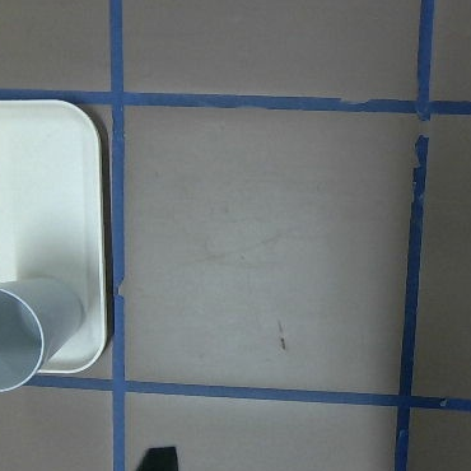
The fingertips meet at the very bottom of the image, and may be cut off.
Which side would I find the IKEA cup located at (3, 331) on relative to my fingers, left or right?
left
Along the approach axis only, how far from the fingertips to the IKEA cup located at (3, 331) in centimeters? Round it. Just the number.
30
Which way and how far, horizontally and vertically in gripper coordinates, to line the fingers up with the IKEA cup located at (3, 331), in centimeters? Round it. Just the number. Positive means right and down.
-26, 5
